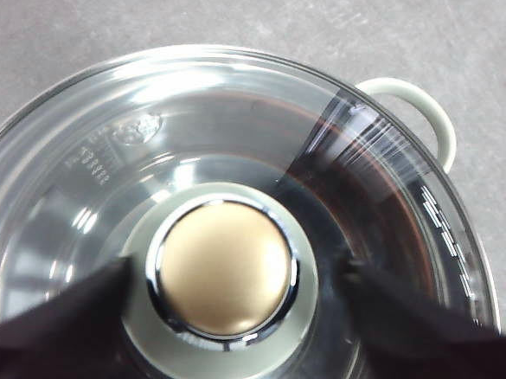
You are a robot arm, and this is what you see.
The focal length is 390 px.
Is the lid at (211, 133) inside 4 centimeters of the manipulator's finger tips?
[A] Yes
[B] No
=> [B]
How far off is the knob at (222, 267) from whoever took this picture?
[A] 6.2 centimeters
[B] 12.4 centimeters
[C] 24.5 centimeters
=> [B]
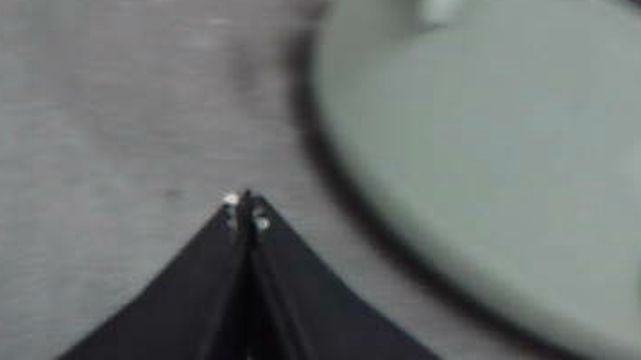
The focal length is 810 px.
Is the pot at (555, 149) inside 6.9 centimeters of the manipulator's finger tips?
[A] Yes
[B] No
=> [B]
